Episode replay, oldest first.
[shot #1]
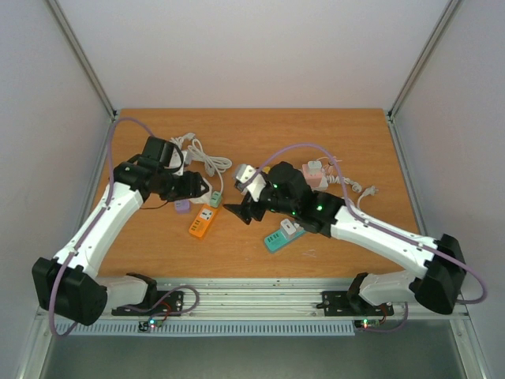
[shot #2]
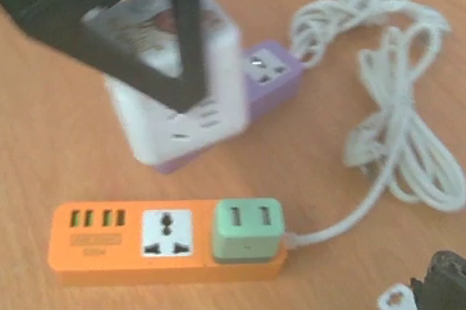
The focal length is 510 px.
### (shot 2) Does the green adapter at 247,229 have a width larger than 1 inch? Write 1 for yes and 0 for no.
1

